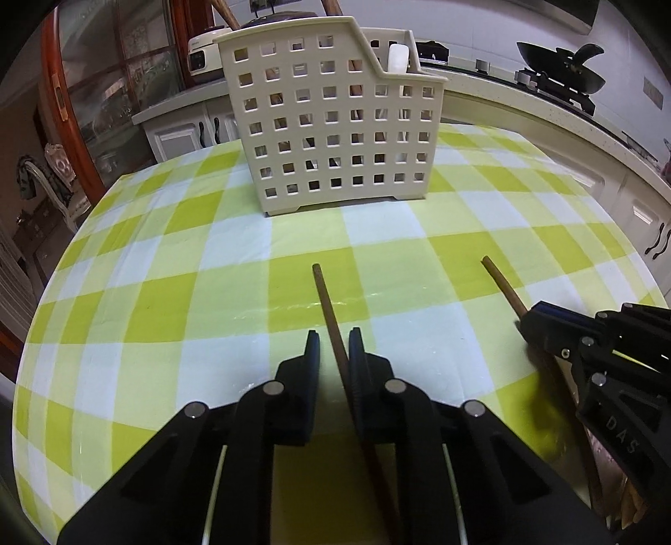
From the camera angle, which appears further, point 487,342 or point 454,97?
point 454,97

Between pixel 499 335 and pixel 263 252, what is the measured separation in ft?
0.539

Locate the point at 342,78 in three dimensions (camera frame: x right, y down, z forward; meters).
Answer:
(0.005, -0.122, 0.126)

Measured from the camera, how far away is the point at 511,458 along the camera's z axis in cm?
4.3

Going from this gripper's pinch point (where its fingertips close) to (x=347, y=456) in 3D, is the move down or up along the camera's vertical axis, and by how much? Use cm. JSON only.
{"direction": "down", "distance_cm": 4.6}

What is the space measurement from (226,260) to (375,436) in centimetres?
15.7

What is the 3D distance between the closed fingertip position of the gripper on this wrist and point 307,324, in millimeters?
20

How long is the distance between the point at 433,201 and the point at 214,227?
0.192m

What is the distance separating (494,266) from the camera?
15.7 centimetres

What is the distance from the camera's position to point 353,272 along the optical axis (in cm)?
16.3

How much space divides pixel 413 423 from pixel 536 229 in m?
0.221

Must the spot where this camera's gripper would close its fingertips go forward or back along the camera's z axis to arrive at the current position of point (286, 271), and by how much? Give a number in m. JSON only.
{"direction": "forward", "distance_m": 0.036}

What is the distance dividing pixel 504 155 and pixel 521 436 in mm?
356

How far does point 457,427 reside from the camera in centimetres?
6.1

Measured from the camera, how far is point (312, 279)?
16.2 centimetres

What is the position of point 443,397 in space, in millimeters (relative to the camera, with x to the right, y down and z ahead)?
(53, 59, 109)

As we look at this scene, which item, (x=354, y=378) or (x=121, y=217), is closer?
(x=354, y=378)

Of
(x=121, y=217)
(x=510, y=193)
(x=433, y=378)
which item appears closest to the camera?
(x=433, y=378)

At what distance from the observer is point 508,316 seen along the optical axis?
0.437 ft

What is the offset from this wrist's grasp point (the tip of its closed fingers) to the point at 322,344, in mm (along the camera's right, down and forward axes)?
(-6, 1, 2)

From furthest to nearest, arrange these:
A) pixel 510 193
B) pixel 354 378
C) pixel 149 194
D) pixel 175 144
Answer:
pixel 175 144 → pixel 149 194 → pixel 510 193 → pixel 354 378

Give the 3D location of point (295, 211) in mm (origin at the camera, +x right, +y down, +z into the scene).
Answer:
(-32, -53, 208)

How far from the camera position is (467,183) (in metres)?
0.229

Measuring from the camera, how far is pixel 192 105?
21.66 inches

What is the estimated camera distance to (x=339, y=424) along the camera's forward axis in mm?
105

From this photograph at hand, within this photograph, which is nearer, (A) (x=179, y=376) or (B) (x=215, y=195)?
(A) (x=179, y=376)

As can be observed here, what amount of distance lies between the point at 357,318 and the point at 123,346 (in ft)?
0.543
